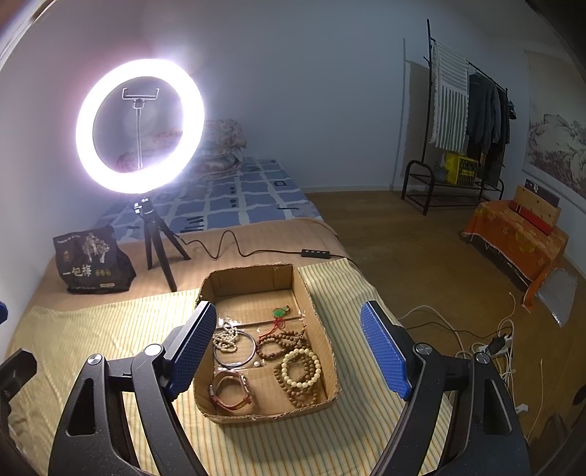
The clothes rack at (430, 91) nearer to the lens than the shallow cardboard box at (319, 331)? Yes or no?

No.

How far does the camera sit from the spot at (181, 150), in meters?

The camera is 0.362 meters from the spot at (181, 150).

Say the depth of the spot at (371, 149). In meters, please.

Looks like 1.751 meters.

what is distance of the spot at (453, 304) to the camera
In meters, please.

It's 0.783 meters away.

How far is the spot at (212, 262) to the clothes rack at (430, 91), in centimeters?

Approximately 181.9 centimeters.

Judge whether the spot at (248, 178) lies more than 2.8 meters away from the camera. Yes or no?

No.

